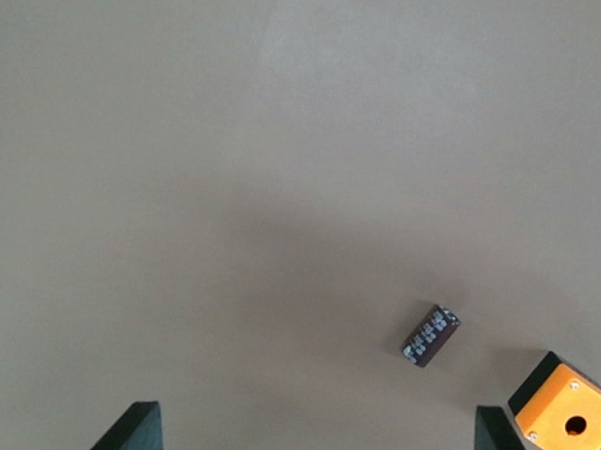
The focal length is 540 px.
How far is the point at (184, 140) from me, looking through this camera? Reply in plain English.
It's 21.4 inches away.
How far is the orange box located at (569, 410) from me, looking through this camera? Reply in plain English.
It's 19.2 inches away.
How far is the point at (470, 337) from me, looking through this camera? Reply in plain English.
It's 21.5 inches away.
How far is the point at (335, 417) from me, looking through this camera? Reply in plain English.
It's 22.9 inches away.
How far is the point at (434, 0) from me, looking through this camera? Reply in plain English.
It's 19.3 inches away.
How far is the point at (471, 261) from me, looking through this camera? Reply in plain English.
It's 20.9 inches away.
